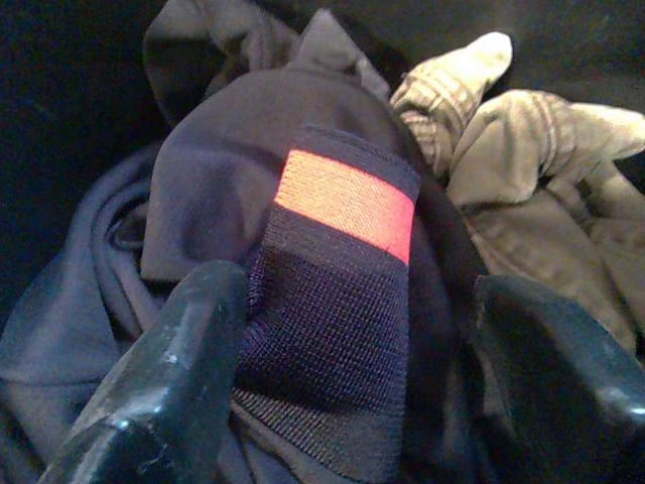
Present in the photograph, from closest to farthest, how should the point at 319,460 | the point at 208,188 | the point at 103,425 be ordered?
the point at 103,425
the point at 319,460
the point at 208,188

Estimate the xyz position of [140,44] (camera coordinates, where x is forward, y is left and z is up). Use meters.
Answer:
(0.158, 0.076, 0.078)

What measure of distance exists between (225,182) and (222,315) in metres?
0.056

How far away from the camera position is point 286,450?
9.5 cm

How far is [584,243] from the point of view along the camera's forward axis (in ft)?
0.454

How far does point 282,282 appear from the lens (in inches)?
4.06

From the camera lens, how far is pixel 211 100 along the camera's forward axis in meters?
0.133

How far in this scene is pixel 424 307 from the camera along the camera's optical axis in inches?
4.53

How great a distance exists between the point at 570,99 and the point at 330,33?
0.099 m

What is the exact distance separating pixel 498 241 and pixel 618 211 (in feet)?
0.139

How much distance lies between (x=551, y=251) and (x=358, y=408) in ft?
0.292

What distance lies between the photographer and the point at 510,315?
0.084m

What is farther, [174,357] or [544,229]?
[544,229]

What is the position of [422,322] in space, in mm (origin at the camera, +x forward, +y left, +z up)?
(113, -26, -23)

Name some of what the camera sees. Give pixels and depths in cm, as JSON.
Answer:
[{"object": "navy garment", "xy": [206, 176], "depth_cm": 11.9}, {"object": "khaki garment", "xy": [528, 167], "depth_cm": 14.3}]

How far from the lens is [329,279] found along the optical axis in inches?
3.99

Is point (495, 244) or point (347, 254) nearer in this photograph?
point (347, 254)

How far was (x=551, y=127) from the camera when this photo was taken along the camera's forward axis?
14.1cm
